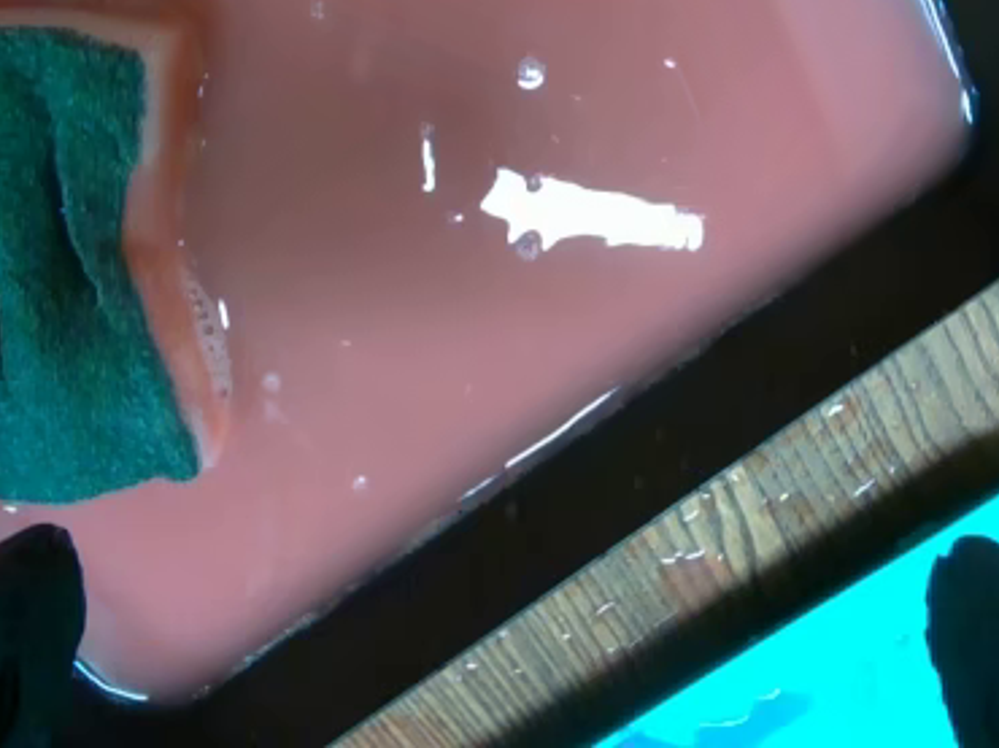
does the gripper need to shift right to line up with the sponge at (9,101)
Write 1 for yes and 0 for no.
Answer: 0
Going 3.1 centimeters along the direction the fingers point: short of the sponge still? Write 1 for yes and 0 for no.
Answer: 1
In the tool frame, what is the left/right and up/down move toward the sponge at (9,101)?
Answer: left 8.2 centimeters, up 3.2 centimeters
